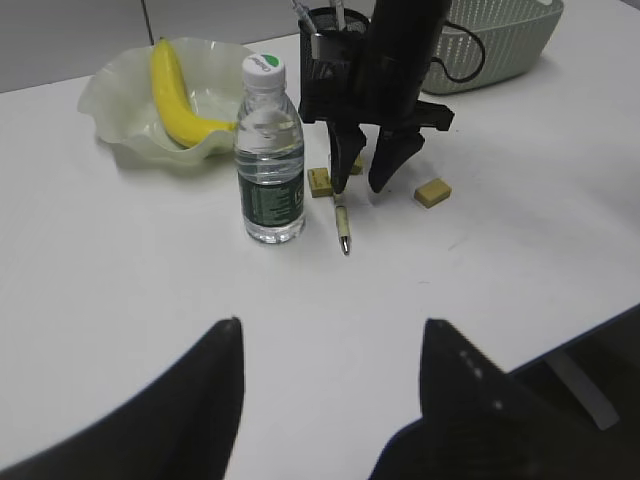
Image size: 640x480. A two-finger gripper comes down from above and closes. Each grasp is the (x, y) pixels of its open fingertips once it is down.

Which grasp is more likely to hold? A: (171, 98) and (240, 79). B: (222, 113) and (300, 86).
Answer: B

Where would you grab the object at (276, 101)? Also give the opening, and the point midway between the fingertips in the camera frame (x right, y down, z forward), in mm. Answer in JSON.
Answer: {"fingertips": [[227, 107], [303, 104]], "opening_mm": 56, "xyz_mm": [-41, -86, 366]}

